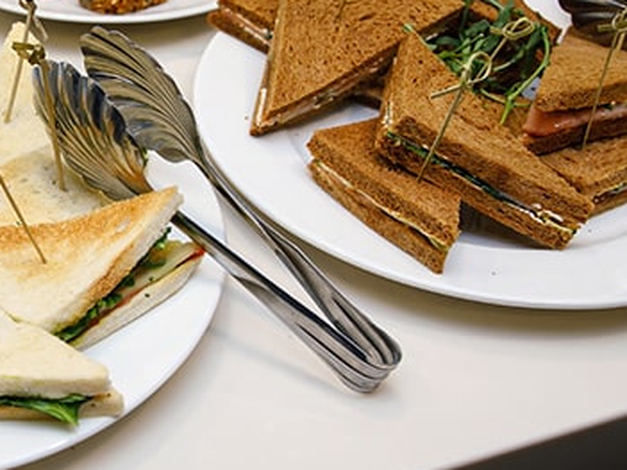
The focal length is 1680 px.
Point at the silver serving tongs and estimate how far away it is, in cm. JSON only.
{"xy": [125, 179], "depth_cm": 78.1}
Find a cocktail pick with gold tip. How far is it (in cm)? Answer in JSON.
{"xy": [620, 31], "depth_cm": 80.5}
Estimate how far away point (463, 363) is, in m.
0.746
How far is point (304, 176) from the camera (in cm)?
81.5
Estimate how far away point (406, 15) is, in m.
0.906
